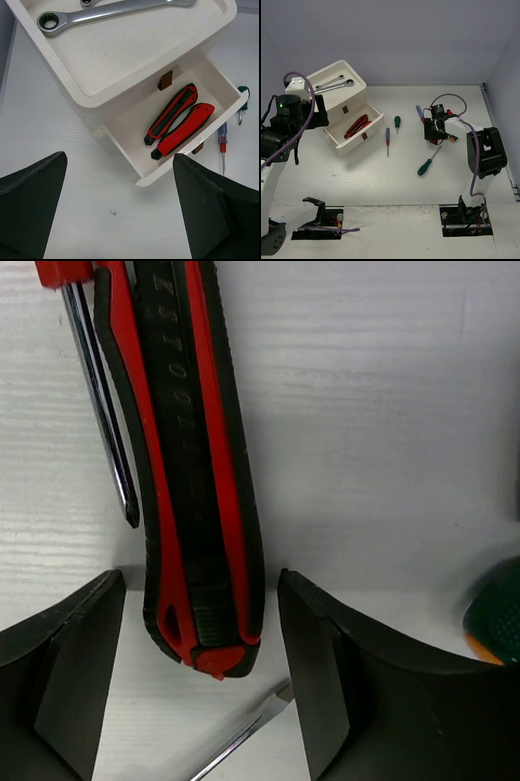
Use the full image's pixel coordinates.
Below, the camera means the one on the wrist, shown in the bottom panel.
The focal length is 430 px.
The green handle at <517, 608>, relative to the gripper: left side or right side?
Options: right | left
right
